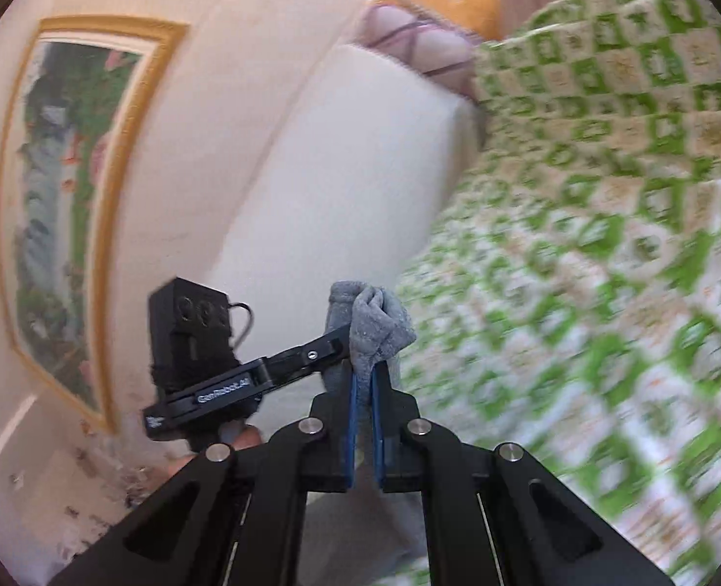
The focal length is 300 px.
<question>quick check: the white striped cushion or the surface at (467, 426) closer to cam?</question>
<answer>The surface at (467, 426)</answer>
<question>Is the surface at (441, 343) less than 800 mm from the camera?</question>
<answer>Yes</answer>
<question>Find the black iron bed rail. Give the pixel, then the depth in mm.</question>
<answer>Not in the image</answer>
